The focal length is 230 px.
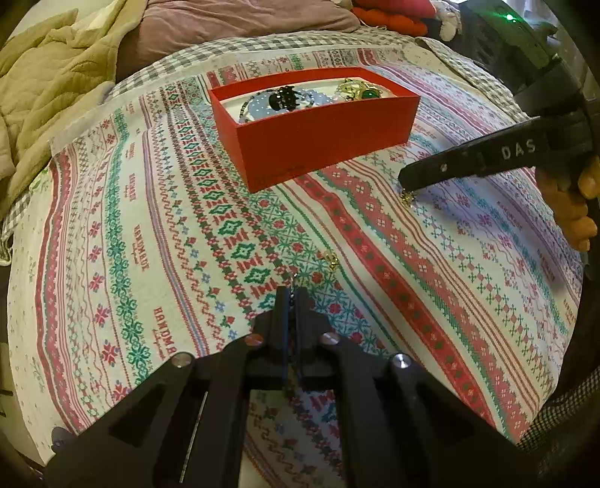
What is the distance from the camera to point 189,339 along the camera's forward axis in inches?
4.37

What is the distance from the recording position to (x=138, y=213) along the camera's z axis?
0.155 m

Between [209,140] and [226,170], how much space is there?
56 mm

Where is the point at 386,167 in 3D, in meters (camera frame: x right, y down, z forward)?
(0.082, -0.059, 0.181)

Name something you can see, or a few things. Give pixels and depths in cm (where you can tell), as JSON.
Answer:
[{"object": "gold charm", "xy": [331, 259], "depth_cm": 13.6}, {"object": "thin chain", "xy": [293, 288]}]

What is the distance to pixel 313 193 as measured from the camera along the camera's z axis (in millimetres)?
165

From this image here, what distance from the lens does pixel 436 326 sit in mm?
108

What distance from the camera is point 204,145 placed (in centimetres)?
20.4

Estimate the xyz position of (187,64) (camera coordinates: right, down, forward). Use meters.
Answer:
(-0.180, -0.299, 0.287)

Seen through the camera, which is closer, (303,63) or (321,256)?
(321,256)

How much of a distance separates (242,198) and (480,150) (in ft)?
0.509

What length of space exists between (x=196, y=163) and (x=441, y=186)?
222 millimetres

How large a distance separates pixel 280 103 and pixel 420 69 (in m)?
0.438

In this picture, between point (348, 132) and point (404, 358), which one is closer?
point (404, 358)

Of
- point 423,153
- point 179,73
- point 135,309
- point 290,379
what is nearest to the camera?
point 290,379

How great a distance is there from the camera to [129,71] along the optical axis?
34.5cm

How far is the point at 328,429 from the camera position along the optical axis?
0.081 metres

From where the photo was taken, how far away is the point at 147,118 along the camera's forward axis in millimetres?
255
